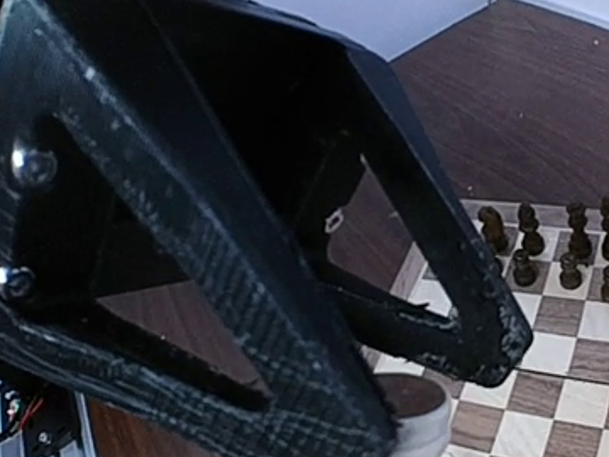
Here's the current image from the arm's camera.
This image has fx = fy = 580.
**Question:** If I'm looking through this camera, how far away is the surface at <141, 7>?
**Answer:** 84 millimetres

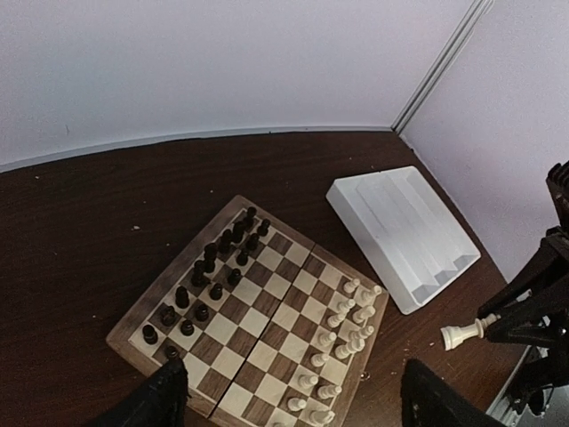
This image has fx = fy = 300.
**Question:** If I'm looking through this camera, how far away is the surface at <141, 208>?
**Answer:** 412 millimetres

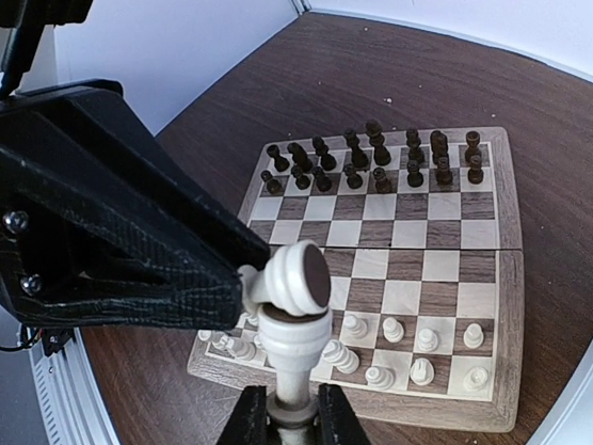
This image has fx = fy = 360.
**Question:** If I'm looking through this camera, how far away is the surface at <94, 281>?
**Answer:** 93 millimetres

